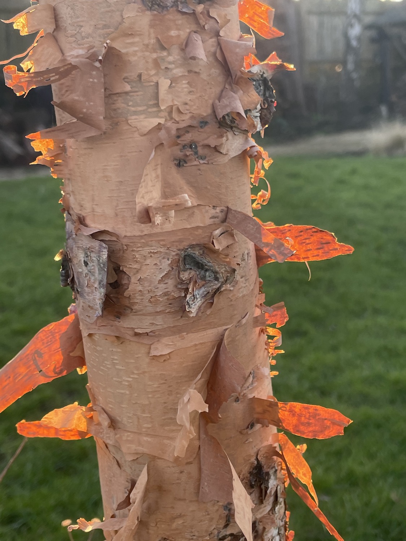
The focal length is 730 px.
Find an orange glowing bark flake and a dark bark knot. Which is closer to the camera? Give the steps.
Orange glowing bark flake: at (298, 418), depth ~ 55.0 cm
Dark bark knot: at (203, 275), depth ~ 47.5 cm
Depths: 47.5 < 55.0
Closer: dark bark knot
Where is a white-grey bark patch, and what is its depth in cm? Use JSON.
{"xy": [87, 269], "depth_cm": 48.0}
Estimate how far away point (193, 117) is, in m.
0.466
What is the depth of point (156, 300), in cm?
48.4
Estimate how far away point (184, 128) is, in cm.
46.5
